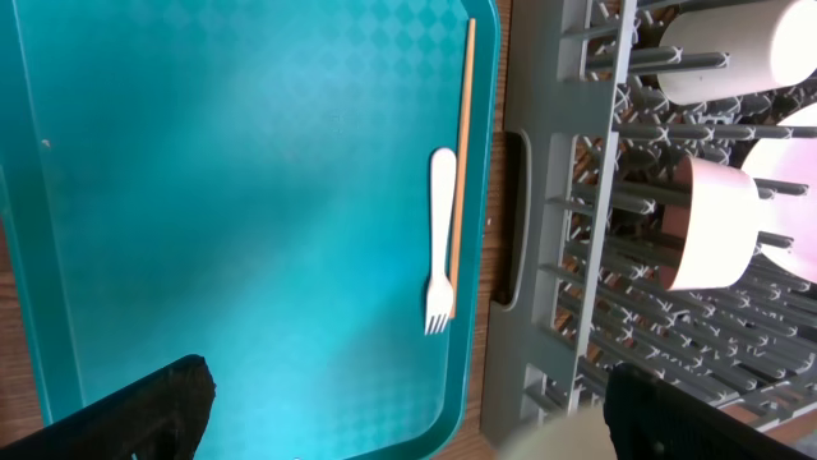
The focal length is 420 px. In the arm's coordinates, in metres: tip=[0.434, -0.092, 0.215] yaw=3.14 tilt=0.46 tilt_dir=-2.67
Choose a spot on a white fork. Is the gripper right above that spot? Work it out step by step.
White fork: pixel (443, 160)
Spot straight below the gripper: (281, 207)
Offset right in the picture ≈ 0.123 m
Offset up in the picture ≈ 0.030 m
Picture right, in the arm's axes = (cos(yaw), sin(yaw)) = (cos(3.14), sin(3.14)) = (-1.000, 0.002)
Picture up, in the arm's axes = (-sin(yaw), cos(yaw)) = (-0.002, -1.000)
Move = offset right × picture right + offset up × picture up = 0.123 × (-1.000, 0.002) + 0.030 × (-0.002, -1.000) = (-0.123, -0.030) m
Target = tip + move = (0.434, -0.092) + (-0.123, -0.030) = (0.311, -0.122) m
Distance to move = √((-0.123)² + (-0.030)²) = 0.127 m
Lined up (within 0.02 m)? 0.127 ≥ 0.02, so no
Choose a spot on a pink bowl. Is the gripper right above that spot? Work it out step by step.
Pink bowl: pixel (716, 225)
Spot straight below the gripper: (281, 207)
Offset right in the picture ≈ 0.304 m
Offset up in the picture ≈ -0.015 m
Picture right, in the arm's axes = (cos(yaw), sin(yaw)) = (cos(3.14), sin(3.14)) = (-1.000, 0.002)
Picture up, in the arm's axes = (-sin(yaw), cos(yaw)) = (-0.002, -1.000)
Move = offset right × picture right + offset up × picture up = 0.304 × (-1.000, 0.002) + (-0.015) × (-0.002, -1.000) = (-0.304, 0.016) m
Target = tip + move = (0.434, -0.092) + (-0.304, 0.016) = (0.130, -0.076) m
Distance to move = √((-0.304)² + 0.016²) = 0.304 m
Lined up (within 0.02 m)? 0.304 ≥ 0.02, so no
